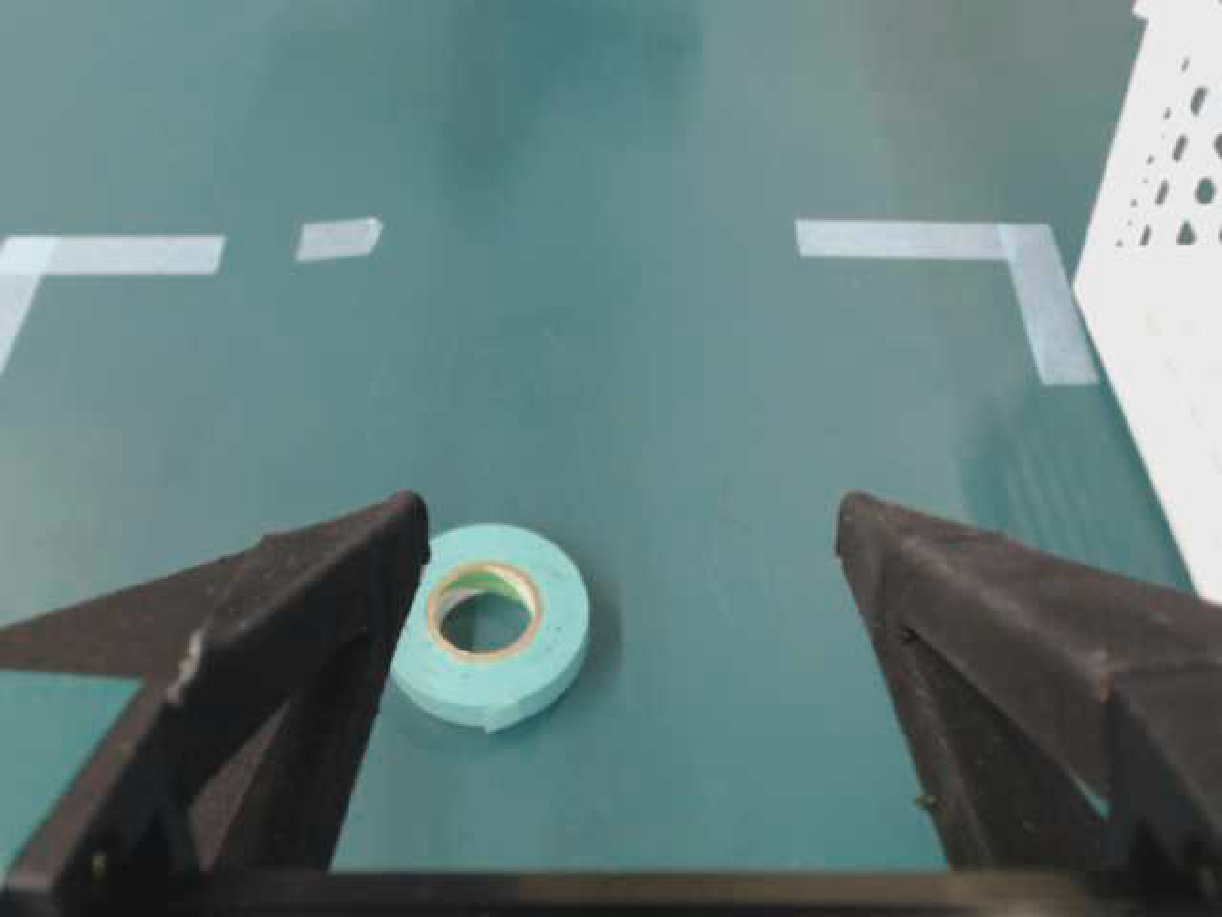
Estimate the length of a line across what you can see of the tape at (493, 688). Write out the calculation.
True size ≈ 5.4 cm
Edges: (467, 725), (529, 532)
Size in pixels = √((529 - 467)² + (725 - 532)²) = 203 px
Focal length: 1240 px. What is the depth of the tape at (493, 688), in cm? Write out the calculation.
Distance from the camera = focal length · true size / size in pixels = 1240 · 5.4 / 203 = 33.0 cm
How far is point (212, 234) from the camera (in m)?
0.42
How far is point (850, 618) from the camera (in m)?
0.33
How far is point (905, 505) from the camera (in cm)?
35.1
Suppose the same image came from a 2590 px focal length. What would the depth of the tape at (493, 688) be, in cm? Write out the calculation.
Distance from the camera = focal length · true size / size in pixels = 2590 · 5.4 / 203 = 68.9 cm
